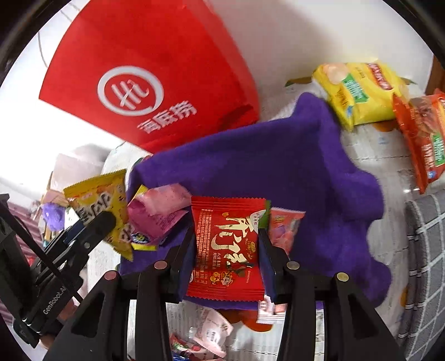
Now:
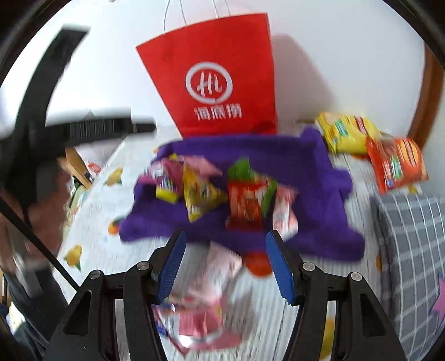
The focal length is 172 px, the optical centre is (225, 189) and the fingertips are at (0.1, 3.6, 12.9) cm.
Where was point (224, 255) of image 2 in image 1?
[216, 315]
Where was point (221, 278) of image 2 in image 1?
[216, 338]
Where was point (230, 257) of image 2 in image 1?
[222, 319]
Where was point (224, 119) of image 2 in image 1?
[176, 123]
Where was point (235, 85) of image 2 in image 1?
[165, 80]
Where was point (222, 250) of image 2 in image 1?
[212, 311]
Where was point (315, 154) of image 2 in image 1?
[321, 143]
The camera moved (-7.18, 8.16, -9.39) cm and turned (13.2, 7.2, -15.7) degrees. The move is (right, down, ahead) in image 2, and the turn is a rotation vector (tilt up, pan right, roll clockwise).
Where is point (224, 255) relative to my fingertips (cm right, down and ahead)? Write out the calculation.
Same point in image 1: (216, 315)
Lens distortion: too large to triangulate
Depth by eye ≈ 21.0 cm
Right of the camera ≈ -0.1 cm
Down from the camera ≈ 8.5 cm
Offset = (right, down, depth) - fingertips = (-0.1, 8.5, 21.0) - (0.1, 3.6, 12.9) = (-0.2, 4.9, 8.1) cm
Would the fingertips close on that exact spot? no
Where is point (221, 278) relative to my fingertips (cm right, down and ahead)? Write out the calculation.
Same point in image 1: (216, 338)
Lens distortion: too large to triangulate
Depth by eye ≈ 19.0 cm
Right of the camera ≈ -0.5 cm
Down from the camera ≈ 11.0 cm
Offset = (right, down, depth) - fingertips = (-0.5, 11.0, 19.0) - (0.1, 3.6, 12.9) = (-0.6, 7.4, 6.1) cm
Would the fingertips close on that exact spot? no
